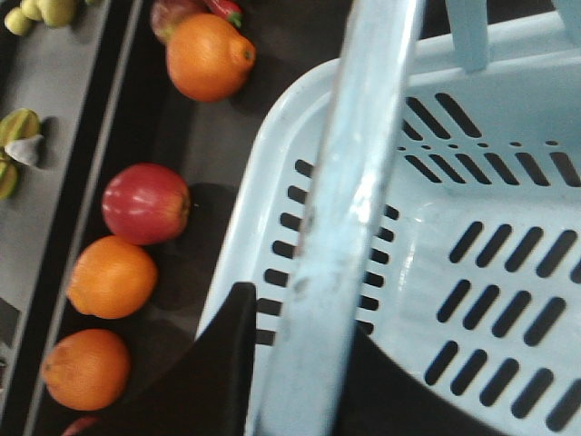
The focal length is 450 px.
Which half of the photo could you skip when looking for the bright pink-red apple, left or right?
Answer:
right
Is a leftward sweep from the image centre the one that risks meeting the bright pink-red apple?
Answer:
yes
